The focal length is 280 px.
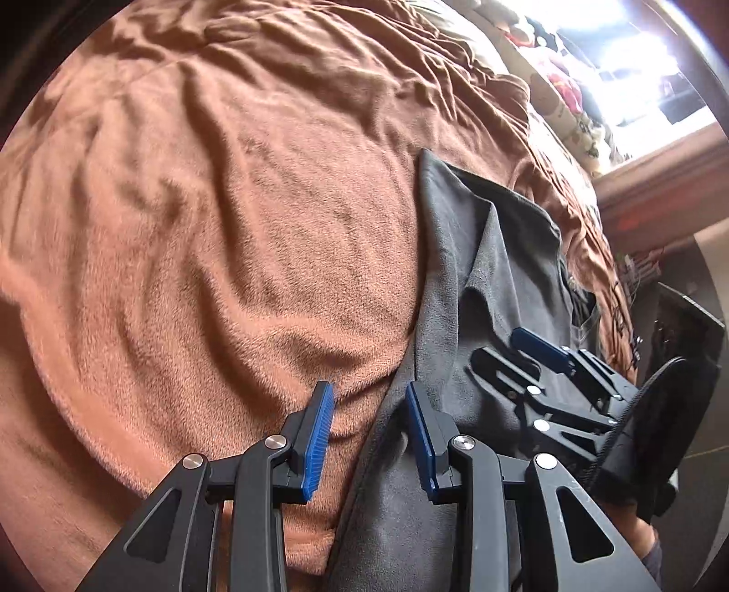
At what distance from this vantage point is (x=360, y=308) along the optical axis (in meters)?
0.142

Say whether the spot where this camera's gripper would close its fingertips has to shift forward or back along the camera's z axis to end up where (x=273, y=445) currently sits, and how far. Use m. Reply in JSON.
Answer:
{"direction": "back", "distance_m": 0.045}

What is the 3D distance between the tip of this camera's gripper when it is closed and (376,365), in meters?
0.012

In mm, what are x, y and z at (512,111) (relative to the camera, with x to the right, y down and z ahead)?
(261, -364, 352)

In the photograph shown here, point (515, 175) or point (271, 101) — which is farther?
point (515, 175)

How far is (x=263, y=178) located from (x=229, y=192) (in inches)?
0.97

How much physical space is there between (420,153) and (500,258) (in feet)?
0.374

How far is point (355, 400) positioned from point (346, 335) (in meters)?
0.031

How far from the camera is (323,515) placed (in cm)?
9.8

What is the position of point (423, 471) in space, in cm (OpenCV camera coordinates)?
(1.7, 4.7, 7.4)

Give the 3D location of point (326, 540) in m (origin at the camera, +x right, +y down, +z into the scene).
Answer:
(-0.017, 0.096, 0.090)

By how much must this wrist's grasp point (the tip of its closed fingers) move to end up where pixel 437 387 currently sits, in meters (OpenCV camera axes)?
(0.037, 0.003, 0.008)

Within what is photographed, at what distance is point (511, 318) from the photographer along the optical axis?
0.198m

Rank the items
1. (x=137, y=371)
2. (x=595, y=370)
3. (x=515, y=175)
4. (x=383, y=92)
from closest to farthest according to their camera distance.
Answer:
(x=137, y=371), (x=595, y=370), (x=383, y=92), (x=515, y=175)

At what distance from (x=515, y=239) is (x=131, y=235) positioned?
0.992 feet

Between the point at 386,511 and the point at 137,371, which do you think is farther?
the point at 386,511

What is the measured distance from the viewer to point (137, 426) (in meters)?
0.072

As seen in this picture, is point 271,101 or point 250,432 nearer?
point 250,432

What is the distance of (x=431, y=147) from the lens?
0.223 metres

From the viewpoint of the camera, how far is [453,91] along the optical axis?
26.1 centimetres

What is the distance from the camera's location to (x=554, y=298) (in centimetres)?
27.2

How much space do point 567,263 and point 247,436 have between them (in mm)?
436

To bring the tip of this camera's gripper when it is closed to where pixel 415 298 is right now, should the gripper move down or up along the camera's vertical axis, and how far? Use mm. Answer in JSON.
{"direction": "up", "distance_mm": 44}

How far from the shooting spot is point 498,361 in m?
0.150

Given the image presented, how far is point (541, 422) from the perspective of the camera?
4.28 inches

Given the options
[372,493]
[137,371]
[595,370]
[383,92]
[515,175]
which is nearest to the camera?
[137,371]

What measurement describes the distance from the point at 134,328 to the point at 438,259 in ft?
0.553
